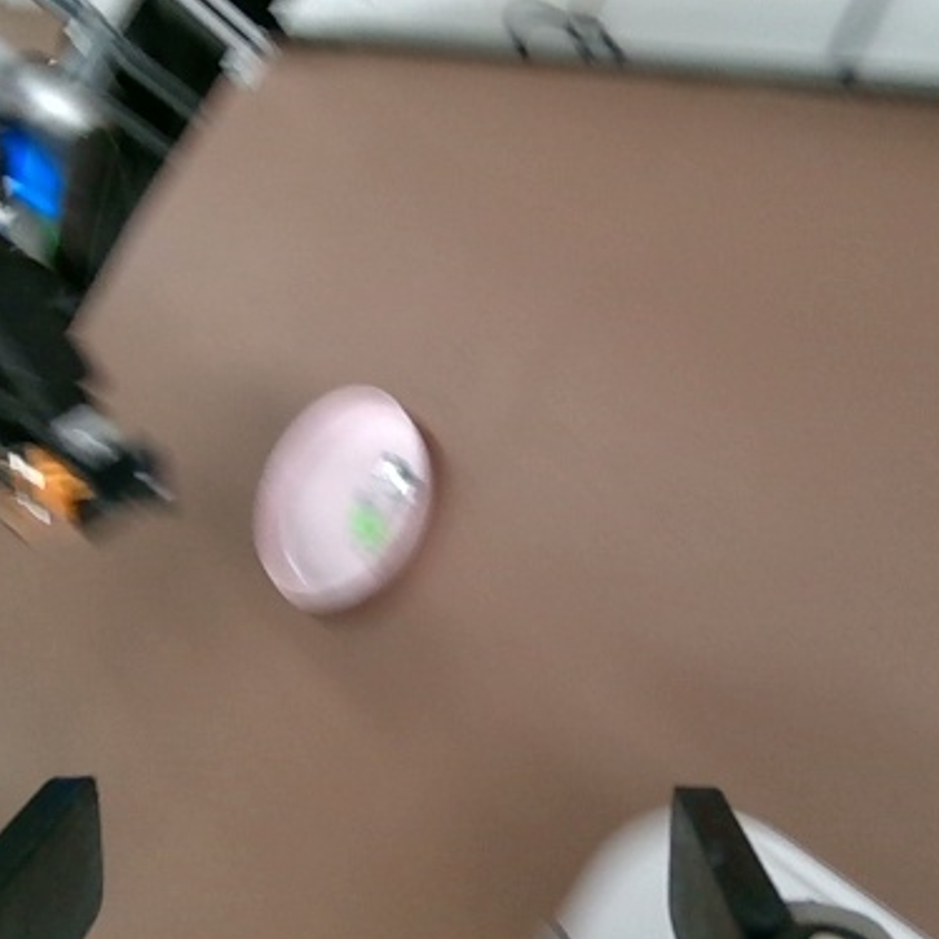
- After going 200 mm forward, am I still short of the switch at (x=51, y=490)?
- Yes
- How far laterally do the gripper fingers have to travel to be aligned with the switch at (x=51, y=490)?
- Approximately 17.3 cm left.
